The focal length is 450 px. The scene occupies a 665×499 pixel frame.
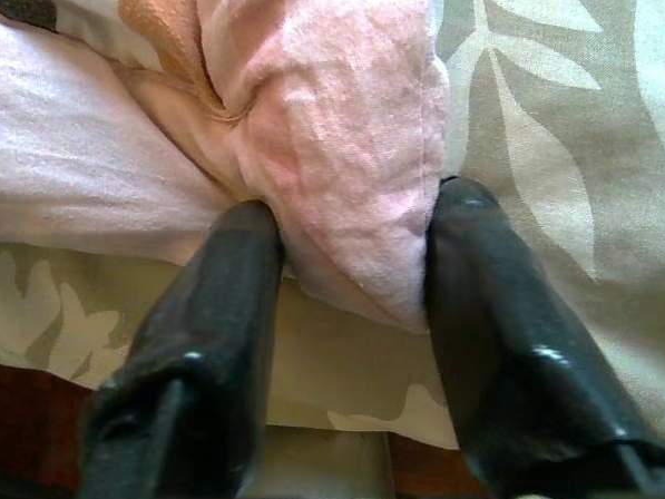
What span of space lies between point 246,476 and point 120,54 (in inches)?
3.10

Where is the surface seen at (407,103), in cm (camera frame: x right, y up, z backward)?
(1.1, 2.2, -6.7)

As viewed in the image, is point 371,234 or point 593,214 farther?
point 593,214

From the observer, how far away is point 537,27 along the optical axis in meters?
0.094

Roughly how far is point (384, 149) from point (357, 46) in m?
0.016

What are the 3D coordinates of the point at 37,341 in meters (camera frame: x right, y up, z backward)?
(-0.093, -0.029, -0.139)

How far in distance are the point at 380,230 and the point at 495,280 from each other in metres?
0.019

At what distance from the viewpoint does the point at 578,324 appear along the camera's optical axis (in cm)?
6.2

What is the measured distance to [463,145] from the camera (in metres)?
0.091

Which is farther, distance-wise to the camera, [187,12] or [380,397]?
[380,397]

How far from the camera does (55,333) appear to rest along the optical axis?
13.6 centimetres

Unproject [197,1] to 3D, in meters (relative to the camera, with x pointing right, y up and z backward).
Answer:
(-0.022, 0.041, -0.073)

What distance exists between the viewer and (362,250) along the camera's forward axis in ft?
0.242

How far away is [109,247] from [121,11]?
0.051 m

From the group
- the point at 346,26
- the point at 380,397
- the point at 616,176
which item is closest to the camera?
the point at 346,26

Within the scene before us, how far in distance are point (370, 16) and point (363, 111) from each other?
0.044ft

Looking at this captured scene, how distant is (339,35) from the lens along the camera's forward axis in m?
0.064

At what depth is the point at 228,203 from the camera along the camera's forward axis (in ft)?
0.314

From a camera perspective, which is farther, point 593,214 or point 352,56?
point 593,214

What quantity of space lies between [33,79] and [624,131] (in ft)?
0.384

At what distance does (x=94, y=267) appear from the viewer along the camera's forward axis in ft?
0.396

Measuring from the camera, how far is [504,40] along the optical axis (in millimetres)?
94

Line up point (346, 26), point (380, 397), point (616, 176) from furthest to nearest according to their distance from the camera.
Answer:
point (380, 397)
point (616, 176)
point (346, 26)
